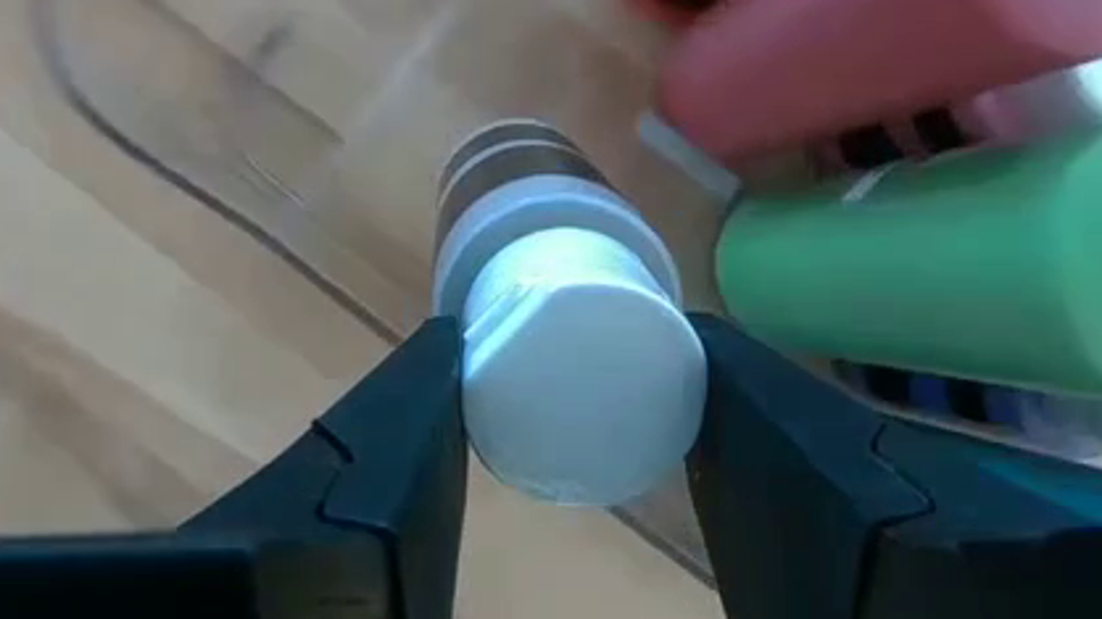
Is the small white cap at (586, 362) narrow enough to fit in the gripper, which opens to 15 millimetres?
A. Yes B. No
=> B
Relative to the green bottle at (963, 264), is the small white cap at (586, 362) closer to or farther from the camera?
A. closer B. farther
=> A
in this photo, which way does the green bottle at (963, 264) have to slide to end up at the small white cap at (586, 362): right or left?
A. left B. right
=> A
